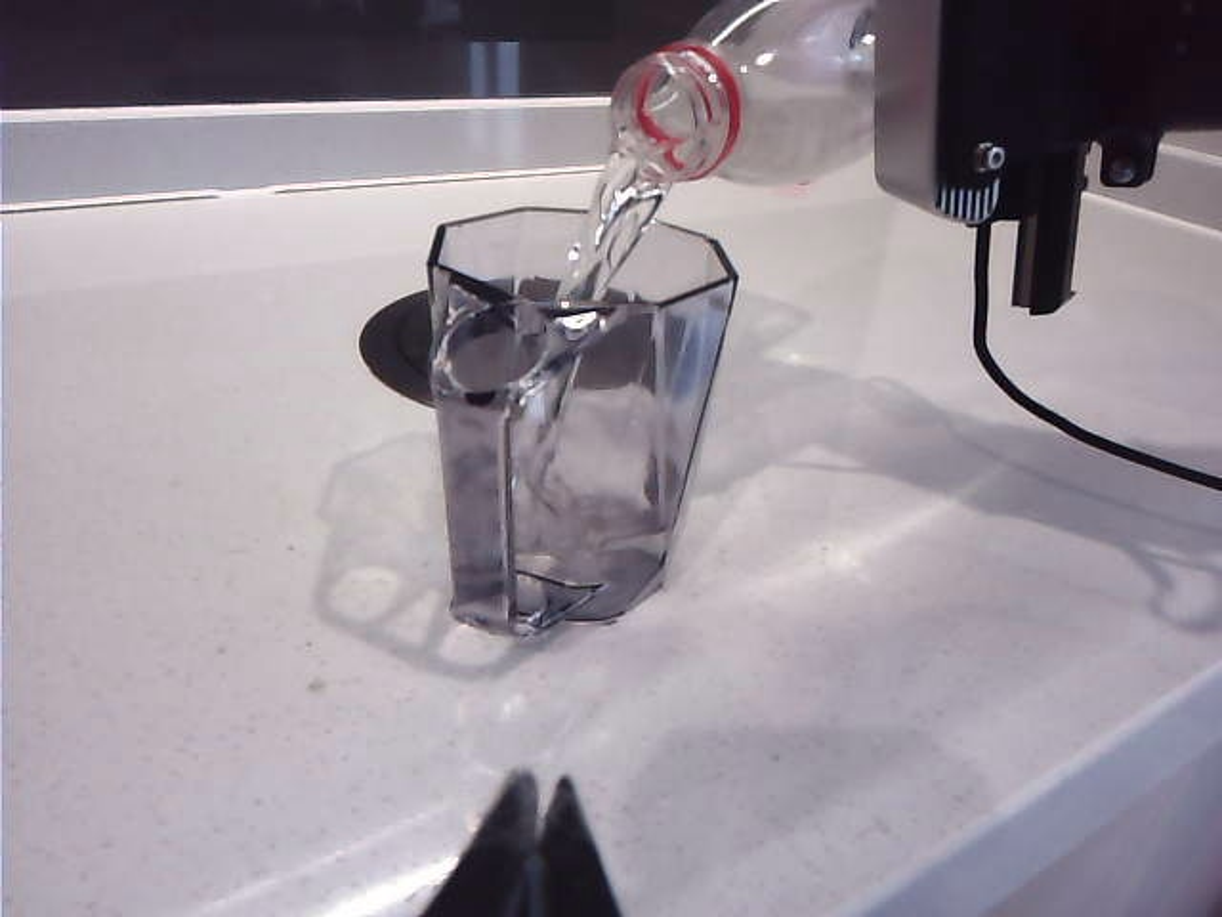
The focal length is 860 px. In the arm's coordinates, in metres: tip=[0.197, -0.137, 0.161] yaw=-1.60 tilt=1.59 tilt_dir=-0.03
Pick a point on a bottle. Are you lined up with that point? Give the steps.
Bottle: pixel (791, 94)
Going straight down, the gripper lands: below the picture
Gap right in the picture ≈ 0.050 m
Gap up in the picture ≈ 0.186 m
Picture right, in the arm's axes = (cos(yaw), sin(yaw)) = (cos(-1.60), sin(-1.60)) = (-0.029, -1.000)
Picture up, in the arm's axes = (-sin(yaw), cos(yaw)) = (1.000, -0.029)
Move = gap right * picture right + gap up * picture up = 0.050 * (-0.029, -1.000) + 0.186 * (1.000, -0.029) = (0.185, -0.055) m
Target = tip + move = (0.197, -0.137) + (0.185, -0.055) = (0.382, -0.192) m
Distance to move = sqrt(0.185^2 + (-0.055)^2) = 0.193 m
Lined up (within 0.02 m)? 0.193 >= 0.02, so no
